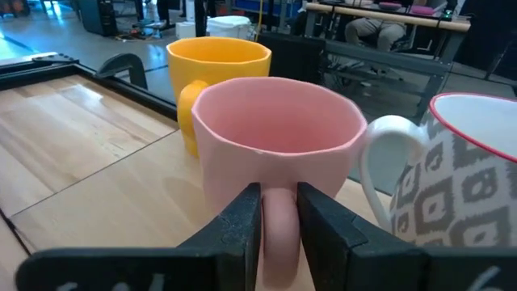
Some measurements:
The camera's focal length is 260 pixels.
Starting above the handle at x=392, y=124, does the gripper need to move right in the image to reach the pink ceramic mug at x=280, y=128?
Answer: No
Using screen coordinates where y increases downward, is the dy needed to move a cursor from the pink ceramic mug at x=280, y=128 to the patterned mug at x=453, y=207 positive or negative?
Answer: Positive
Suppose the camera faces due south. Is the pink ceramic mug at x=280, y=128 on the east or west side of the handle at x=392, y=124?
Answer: East
